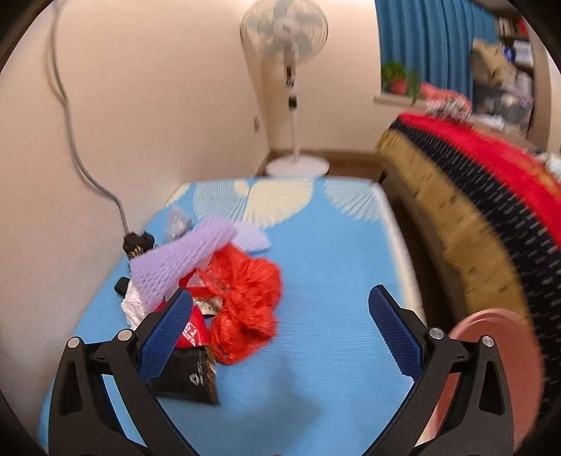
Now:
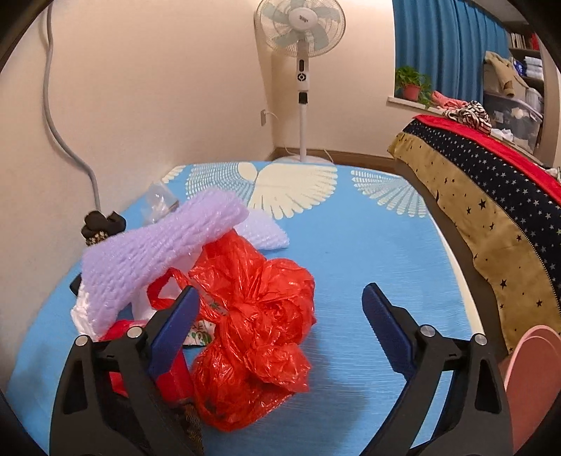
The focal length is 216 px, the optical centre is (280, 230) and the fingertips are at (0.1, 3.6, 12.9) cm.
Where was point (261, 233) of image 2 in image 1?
[251, 240]
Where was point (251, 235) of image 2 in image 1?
[244, 242]
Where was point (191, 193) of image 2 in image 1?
[198, 208]
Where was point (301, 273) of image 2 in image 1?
[271, 266]
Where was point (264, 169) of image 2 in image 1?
[254, 186]
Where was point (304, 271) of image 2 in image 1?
[273, 265]
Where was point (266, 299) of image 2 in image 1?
[249, 281]
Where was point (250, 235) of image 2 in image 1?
[243, 242]
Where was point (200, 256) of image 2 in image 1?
[211, 259]
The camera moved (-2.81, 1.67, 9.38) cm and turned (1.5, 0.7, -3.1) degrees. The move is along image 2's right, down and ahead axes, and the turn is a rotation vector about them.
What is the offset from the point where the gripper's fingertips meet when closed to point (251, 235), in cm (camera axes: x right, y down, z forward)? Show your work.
In image 1: (244, 242)
Lens distortion: small
Corrected for the turn = (244, 242) rotated by (-1.5, -0.7, 3.1) degrees = (240, 246)
Shift in x = 240 − 251 = -11 px
Pixels from centre = 240 − 280 = -40 px
Depth = (focal length × move right − pixels from centre × move ahead) ÷ shift = (216 × (-2.81) − (-40) × 9.38) ÷ (-11) = (-606.96 − (-375.2)) ÷ (-11) = -231.76 ÷ (-11) = 21.1 cm
Right of the camera = (x − centre x) × depth ÷ focal length = (251 − 280) × 21.1 ÷ 216 = -2.8 cm
Down from the camera = (y − centre y) × depth ÷ focal length = (235 − 230) × 21.1 ÷ 216 = 0.5 cm
Offset = (right, down, depth) − fingertips = (-2.8, 0.5, 21.1) − (0.1, 3.6, 12.9) = (-2.9, -3.1, 8.2) cm
If I closed now, would that point be between the fingertips? no
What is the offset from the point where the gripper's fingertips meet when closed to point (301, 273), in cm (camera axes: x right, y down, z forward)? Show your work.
In image 1: (271, 266)
Lens distortion: small
Corrected for the turn = (271, 266) rotated by (-1.5, -0.7, 3.1) degrees = (266, 271)
Shift in x = 266 − 301 = -35 px
Pixels from centre = 266 − 280 = -14 px
Depth = (focal length × move right − pixels from centre × move ahead) ÷ shift = (216 × (-2.81) − (-14) × 9.38) ÷ (-35) = (-606.96 − (-131.32)) ÷ (-35) = -475.64 ÷ (-35) = 13.6 cm
Right of the camera = (x − centre x) × depth ÷ focal length = (301 − 280) × 13.6 ÷ 216 = 1.3 cm
Down from the camera = (y − centre y) × depth ÷ focal length = (273 − 230) × 13.6 ÷ 216 = 2.7 cm
Offset = (right, down, depth) − fingertips = (1.3, 2.7, 13.6) − (0.1, 3.6, 12.9) = (1.2, -0.9, 0.7) cm
If I closed now, would that point be between the fingertips? maybe
